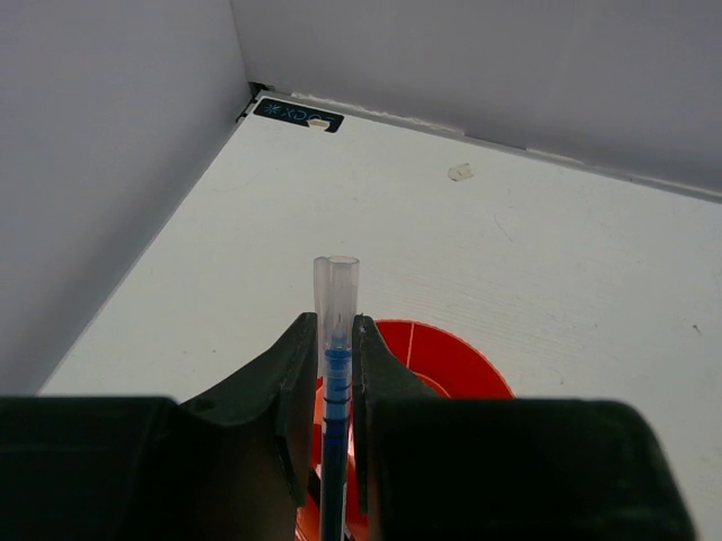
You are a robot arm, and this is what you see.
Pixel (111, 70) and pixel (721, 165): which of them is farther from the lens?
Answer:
Pixel (721, 165) is further.
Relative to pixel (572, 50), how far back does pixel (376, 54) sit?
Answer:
Estimated 7.5cm.
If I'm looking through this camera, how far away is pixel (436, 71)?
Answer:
Estimated at 50.1cm.
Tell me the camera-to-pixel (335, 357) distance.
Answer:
14.3cm from the camera.
